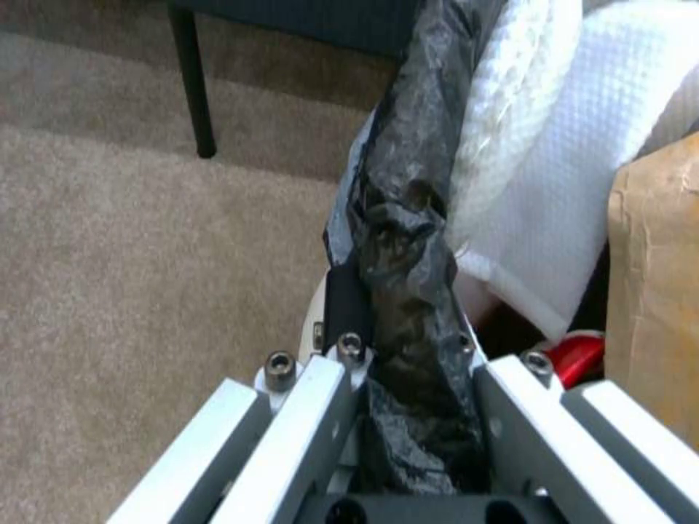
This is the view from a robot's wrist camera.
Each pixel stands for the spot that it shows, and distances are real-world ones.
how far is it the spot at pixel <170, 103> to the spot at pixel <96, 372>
approx 300 mm

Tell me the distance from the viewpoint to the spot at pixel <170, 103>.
The camera is 519 mm from the spot at pixel <170, 103>.

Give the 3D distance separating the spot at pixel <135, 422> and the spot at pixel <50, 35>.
Close to 465 mm.

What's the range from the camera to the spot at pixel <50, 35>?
Roughly 521 mm from the viewpoint.

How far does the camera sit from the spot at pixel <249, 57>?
582 mm, roughly.

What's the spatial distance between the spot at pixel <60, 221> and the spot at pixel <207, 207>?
The distance is about 169 mm.

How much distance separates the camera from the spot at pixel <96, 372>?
I'd estimate 375 mm.

